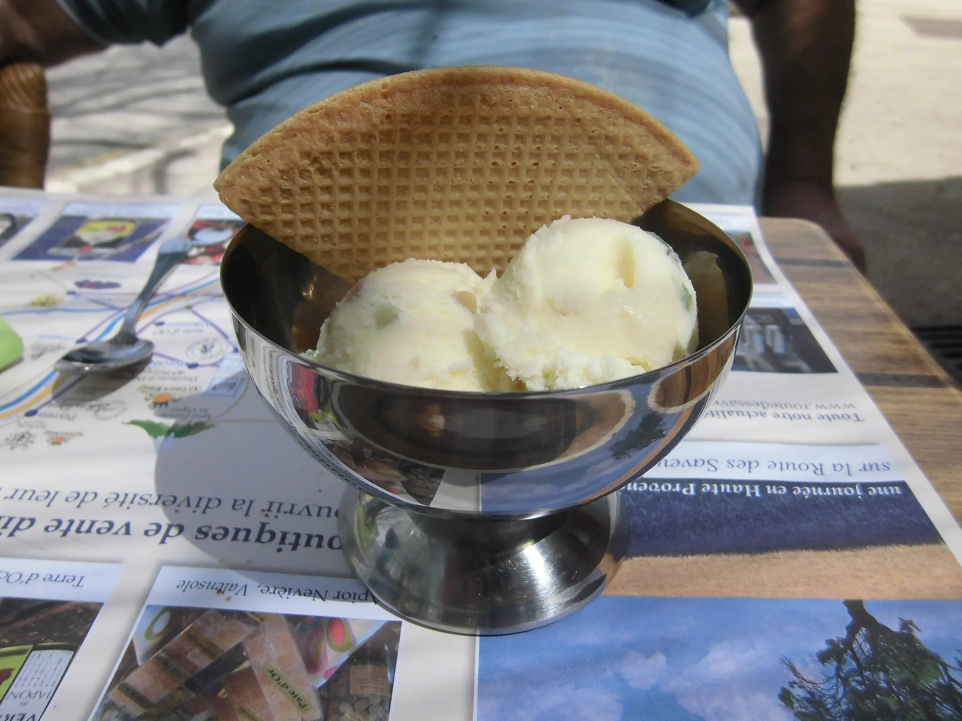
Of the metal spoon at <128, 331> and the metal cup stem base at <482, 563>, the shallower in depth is the metal cup stem base.
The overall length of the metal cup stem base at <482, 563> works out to 5.7 centimeters.
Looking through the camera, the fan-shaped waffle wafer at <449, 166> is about 18.0 centimeters away.
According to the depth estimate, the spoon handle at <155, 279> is 26.6 centimeters from the camera.
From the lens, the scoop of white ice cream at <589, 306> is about 16.7 centimeters away.
